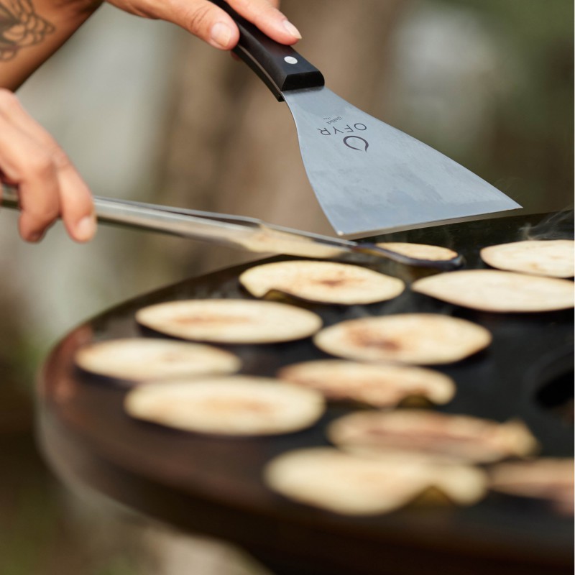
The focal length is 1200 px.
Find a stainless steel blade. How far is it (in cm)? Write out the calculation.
Location: (381, 171)
Endpoints: (282, 93), (517, 208)
Size in the image = sqrt((517 - 282)^2 + (208 - 93)^2) = 262 px
Actual size: about 15.1 cm
Distance from the camera = focal length * actual size / size in the image = 1200 * 15.1 / 262 = 69.2 cm
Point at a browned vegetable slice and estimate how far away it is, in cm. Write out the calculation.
Location: (367, 480)
Endpoints: (264, 476), (484, 484)
Size in the image = sqrt((484 - 264)^2 + (484 - 476)^2) = 220 px
Actual size: about 8.6 cm
Distance from the camera = focal length * actual size / size in the image = 1200 * 8.6 / 220 = 46.9 cm
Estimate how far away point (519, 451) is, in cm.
48.8
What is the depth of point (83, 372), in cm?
53.5
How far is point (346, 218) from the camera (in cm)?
64.3
